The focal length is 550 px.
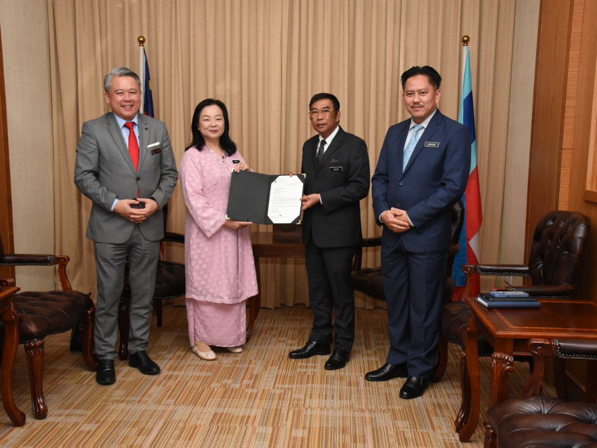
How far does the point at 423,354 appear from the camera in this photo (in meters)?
3.20

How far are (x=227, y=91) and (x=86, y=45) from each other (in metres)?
1.36

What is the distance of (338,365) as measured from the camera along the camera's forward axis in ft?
11.9

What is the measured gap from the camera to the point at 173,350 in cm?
399

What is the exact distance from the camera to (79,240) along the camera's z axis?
521cm

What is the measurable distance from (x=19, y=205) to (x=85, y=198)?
25.0 inches

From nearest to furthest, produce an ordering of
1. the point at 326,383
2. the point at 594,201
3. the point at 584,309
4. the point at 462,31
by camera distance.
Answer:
the point at 584,309 < the point at 594,201 < the point at 326,383 < the point at 462,31

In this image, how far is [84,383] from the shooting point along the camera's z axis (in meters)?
3.39

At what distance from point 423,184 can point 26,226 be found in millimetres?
3403

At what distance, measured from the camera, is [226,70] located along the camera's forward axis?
496 centimetres

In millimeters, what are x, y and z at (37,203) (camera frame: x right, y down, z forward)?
(-2310, -181, 4868)

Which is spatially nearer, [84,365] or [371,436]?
[371,436]

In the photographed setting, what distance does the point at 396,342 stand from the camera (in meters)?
3.37

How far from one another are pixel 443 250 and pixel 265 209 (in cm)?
116

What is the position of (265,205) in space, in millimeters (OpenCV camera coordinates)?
(-214, -124, 3609)

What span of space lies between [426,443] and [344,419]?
0.46m

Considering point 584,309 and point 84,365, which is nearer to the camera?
point 584,309

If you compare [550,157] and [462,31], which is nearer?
[550,157]

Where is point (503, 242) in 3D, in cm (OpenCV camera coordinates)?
(183, 17, 489)

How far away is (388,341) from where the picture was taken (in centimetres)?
418

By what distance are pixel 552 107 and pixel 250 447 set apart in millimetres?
2647

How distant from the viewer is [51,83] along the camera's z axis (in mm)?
5079

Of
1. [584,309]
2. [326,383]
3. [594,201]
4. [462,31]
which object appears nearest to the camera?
[584,309]
